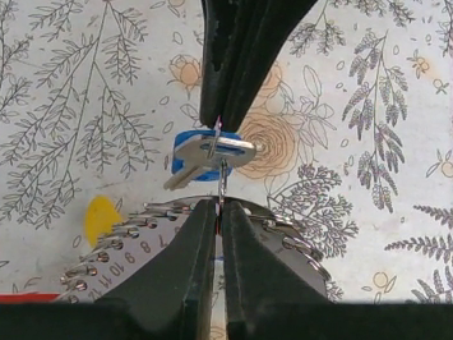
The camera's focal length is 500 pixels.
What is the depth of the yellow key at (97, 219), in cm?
22.5
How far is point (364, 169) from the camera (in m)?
0.259
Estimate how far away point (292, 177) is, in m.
0.253
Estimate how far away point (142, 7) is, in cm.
28.1
